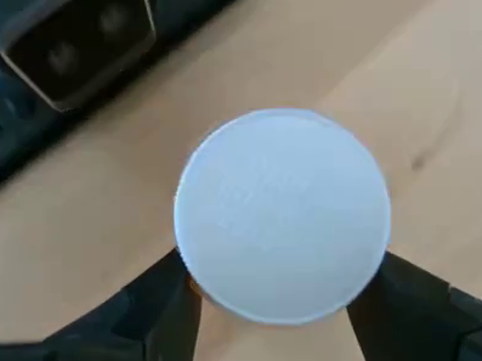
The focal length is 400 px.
How wide does the orange bottle measure (millimeters)?
44 mm

